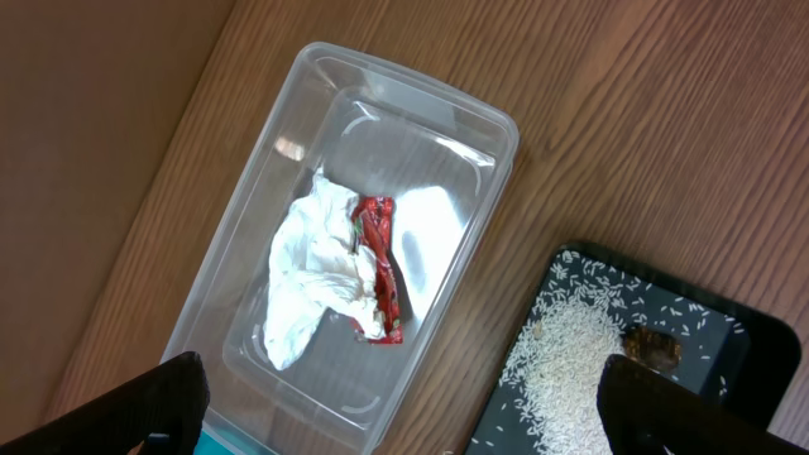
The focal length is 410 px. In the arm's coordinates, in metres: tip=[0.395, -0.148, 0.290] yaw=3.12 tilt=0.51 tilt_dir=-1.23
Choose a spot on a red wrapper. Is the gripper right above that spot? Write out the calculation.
Red wrapper: pixel (372, 216)
Spot straight below the gripper: (463, 277)
Error right in the image ≈ -0.085 m
Error up in the image ≈ 0.056 m
Image right, in the arm's axes = (cos(yaw), sin(yaw)) = (cos(3.12), sin(3.12)) = (-1.000, 0.022)
Image up, in the arm's axes = (-sin(yaw), cos(yaw)) = (-0.022, -1.000)
Move = error right × image right + error up × image up = -0.085 × (-1.000, 0.022) + 0.056 × (-0.022, -1.000) = (0.084, -0.058) m
New position = tip + move = (0.395, -0.148) + (0.084, -0.058) = (0.479, -0.206) m
Length of the move = √(0.084² + (-0.058)²) = 0.102 m
Lined up (within 0.02 m)? 0.102 ≥ 0.02, so no
